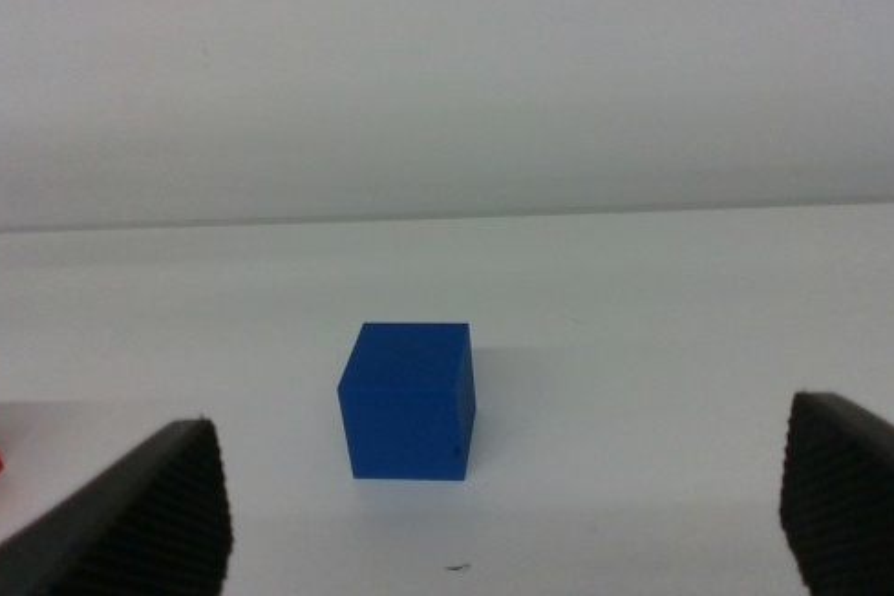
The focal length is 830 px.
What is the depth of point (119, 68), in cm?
61.3
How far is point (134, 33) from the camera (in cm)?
59.9
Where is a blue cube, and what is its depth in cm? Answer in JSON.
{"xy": [406, 384], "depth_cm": 34.3}
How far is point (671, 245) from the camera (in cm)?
54.5
